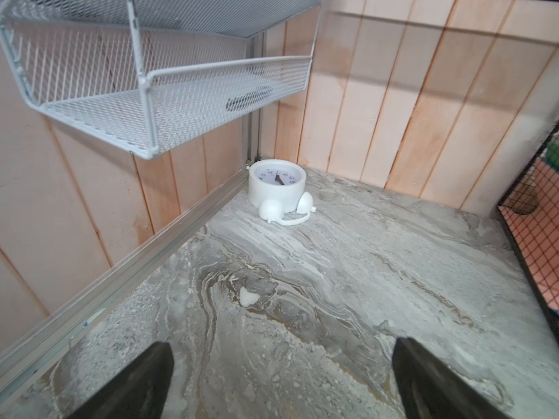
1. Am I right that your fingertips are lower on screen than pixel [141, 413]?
No.
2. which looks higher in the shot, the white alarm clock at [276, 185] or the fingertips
The white alarm clock at [276, 185].
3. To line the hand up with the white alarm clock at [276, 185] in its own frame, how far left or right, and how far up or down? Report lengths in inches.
0.3 inches left; 1.0 inches down.
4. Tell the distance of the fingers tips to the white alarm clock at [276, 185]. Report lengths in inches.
9.7 inches.
